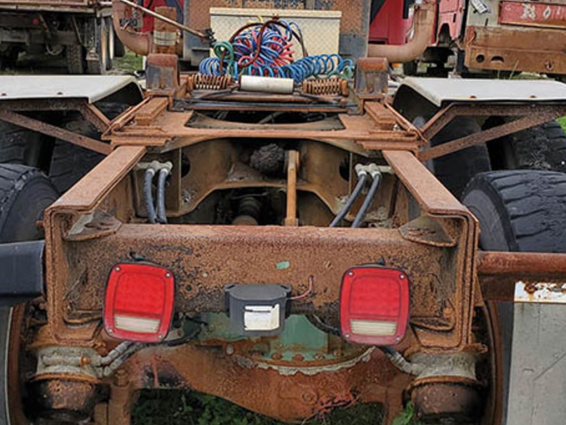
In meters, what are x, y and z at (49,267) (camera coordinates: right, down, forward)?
(-0.55, 0.13, 1.88)

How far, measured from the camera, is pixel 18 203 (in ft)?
8.34

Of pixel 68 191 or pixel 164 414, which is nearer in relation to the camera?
pixel 68 191

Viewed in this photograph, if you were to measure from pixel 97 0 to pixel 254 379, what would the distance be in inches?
453

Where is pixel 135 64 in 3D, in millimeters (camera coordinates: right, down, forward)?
(-3422, -3448, 18300)

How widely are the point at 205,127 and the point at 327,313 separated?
138cm

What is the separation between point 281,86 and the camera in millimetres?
3620

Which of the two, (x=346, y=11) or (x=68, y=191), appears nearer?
(x=68, y=191)

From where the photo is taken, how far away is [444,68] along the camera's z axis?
1510 cm

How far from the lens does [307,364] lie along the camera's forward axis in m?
2.39

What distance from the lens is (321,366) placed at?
7.87 ft

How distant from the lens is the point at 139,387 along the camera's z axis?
242 cm

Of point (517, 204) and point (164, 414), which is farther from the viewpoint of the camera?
point (164, 414)

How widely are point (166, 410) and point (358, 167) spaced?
1.22 metres

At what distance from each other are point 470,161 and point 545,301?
95.6 inches

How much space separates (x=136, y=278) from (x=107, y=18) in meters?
13.1

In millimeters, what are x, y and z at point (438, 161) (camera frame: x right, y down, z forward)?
(847, -278, 4380)

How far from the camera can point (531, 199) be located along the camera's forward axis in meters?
2.40

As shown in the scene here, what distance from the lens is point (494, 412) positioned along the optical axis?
226cm

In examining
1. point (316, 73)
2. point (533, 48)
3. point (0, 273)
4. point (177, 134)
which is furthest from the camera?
point (533, 48)

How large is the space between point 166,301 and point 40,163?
238 centimetres

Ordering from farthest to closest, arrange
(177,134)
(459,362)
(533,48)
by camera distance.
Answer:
(533,48), (177,134), (459,362)

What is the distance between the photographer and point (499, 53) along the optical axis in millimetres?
11645
